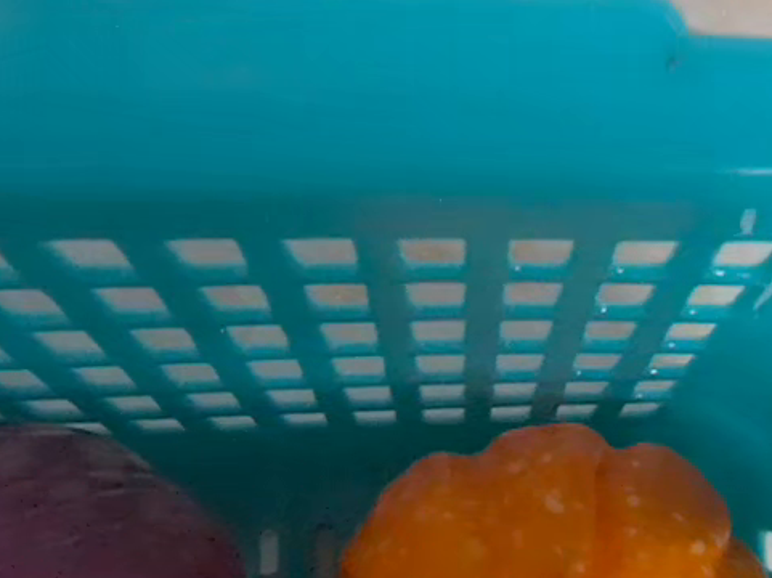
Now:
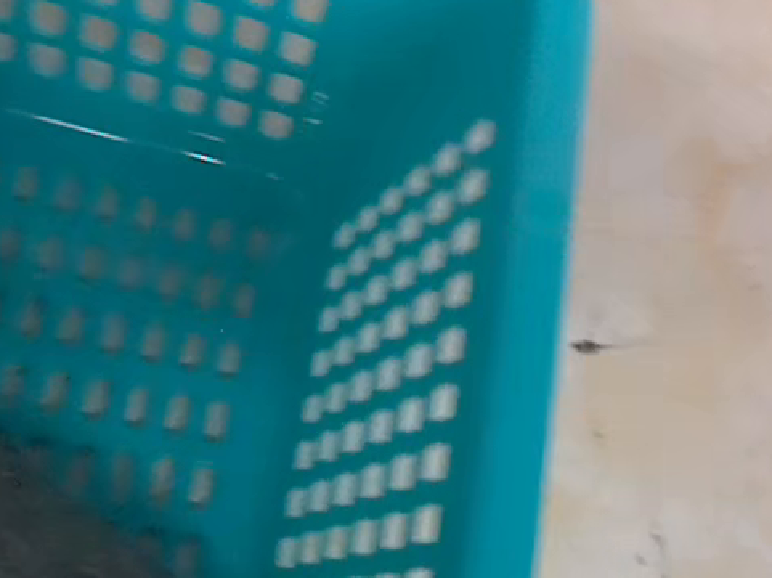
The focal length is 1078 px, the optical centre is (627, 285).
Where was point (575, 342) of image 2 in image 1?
out of view
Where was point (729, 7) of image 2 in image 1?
out of view
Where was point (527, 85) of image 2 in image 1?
out of view
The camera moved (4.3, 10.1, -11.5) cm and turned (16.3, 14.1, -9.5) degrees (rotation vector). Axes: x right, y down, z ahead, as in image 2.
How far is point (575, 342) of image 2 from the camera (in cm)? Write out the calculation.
Match in image 1: out of view, so can't triangulate
Estimated depth: about 31.5 cm
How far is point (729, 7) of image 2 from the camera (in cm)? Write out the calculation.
Match in image 1: out of view, so can't triangulate
Estimated depth: about 37.8 cm
